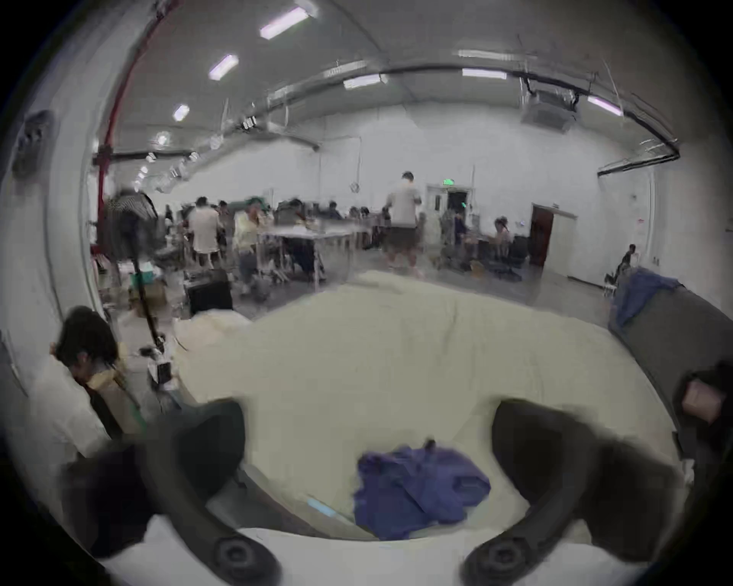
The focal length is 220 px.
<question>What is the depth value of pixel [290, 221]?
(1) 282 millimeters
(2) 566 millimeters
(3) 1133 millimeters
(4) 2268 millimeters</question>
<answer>4</answer>
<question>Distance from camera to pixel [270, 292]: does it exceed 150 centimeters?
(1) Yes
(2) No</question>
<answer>1</answer>
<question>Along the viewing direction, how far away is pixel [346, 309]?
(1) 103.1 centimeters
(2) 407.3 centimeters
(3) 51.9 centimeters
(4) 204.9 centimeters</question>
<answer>1</answer>
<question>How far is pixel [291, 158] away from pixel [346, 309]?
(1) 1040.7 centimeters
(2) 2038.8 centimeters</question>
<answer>1</answer>
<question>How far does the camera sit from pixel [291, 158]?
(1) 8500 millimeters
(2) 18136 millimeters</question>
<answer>1</answer>
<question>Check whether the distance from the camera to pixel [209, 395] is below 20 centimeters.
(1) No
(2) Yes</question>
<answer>1</answer>
